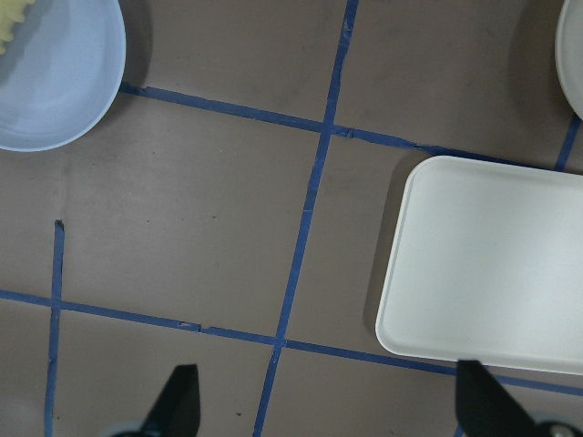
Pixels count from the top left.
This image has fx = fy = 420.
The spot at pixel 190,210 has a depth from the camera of 43 centimetres.
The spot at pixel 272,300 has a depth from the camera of 46 centimetres.
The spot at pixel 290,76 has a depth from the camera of 40 centimetres.
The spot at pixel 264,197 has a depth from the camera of 43 centimetres.
